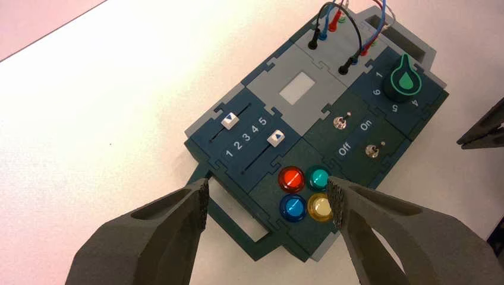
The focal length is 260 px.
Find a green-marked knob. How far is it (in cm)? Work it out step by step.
Position in the image: (403, 80)
Edge pixels: (391, 99), (413, 69)
Apparent size = √((413 - 391)² + (99 - 69)²) = 37 px
Real size ≈ 5.2 cm
Distance from the camera = focal length × real size / apparent size = 260 × 5.2 / 37 = 36.5 cm
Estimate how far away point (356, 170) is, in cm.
32.5
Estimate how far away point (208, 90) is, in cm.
42.6
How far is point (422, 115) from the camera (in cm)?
35.3
